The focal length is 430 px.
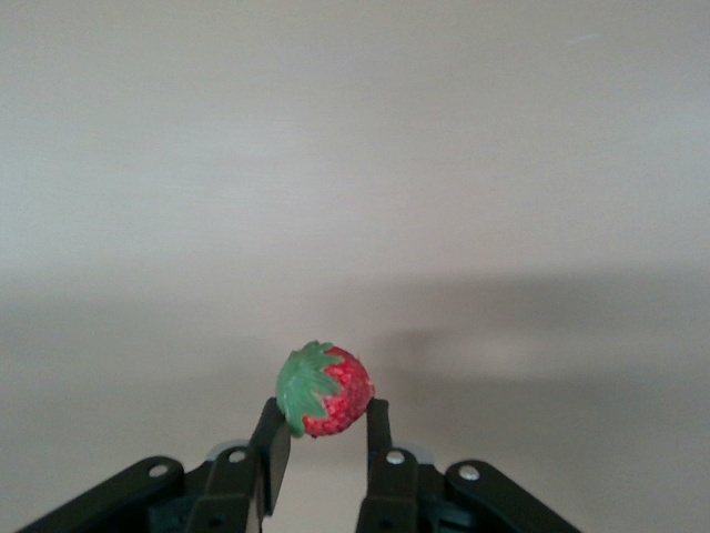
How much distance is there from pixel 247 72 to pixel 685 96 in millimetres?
221

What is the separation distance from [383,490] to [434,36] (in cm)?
21.0

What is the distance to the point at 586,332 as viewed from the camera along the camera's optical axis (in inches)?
8.75

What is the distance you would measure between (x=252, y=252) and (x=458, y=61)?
148mm

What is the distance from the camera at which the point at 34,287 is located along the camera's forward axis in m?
0.257

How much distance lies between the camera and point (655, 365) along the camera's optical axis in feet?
0.721

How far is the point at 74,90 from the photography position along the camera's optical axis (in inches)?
9.58

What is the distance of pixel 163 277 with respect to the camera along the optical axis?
0.247 metres

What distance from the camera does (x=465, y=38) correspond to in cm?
21.6

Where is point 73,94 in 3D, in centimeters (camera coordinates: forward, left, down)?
(24.4, 16.3, -9.9)

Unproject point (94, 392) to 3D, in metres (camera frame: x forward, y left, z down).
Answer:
(0.258, 0.159, 0.075)

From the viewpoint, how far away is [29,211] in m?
0.253

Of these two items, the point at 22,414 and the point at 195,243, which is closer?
the point at 195,243

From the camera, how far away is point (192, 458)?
0.254 m

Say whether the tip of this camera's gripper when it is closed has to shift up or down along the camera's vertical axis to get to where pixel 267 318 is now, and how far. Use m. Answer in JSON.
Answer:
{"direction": "up", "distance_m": 0.032}

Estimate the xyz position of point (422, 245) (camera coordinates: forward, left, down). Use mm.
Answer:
(228, -34, -12)

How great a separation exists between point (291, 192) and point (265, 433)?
137 millimetres

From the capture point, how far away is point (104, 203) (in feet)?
0.810

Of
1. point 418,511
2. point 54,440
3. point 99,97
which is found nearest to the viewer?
point 418,511

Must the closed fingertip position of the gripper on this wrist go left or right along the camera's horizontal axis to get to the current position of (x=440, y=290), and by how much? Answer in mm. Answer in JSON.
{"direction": "right", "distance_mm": 55}

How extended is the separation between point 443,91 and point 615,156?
0.092 meters

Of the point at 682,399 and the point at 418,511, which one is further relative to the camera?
the point at 682,399

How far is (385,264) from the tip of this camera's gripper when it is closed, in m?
0.095

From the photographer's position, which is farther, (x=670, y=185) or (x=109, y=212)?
(x=109, y=212)

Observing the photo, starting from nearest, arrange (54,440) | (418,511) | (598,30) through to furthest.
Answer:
1. (418,511)
2. (598,30)
3. (54,440)

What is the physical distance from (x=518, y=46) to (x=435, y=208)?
9.0 cm

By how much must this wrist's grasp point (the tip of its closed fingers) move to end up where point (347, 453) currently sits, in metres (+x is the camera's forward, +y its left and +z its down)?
(0.078, -0.005, 0.045)
